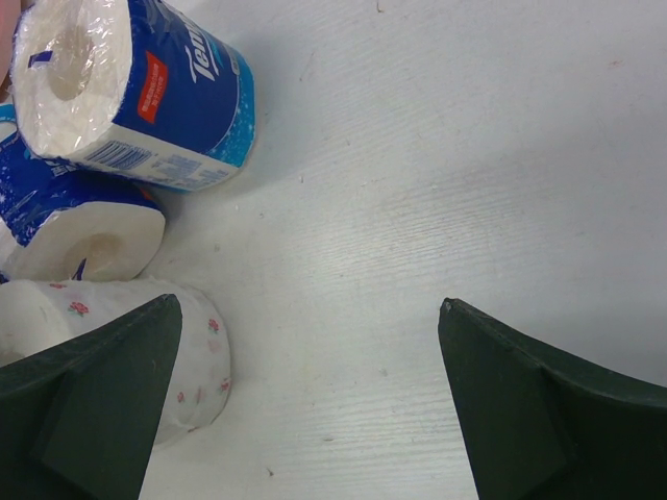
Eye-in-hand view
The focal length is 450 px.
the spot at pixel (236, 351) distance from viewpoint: 31.2 cm
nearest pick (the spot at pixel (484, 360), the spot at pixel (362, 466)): The spot at pixel (484, 360)
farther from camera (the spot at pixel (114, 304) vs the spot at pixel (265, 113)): The spot at pixel (265, 113)
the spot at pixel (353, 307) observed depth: 27.8 cm
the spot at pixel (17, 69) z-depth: 25.0 cm
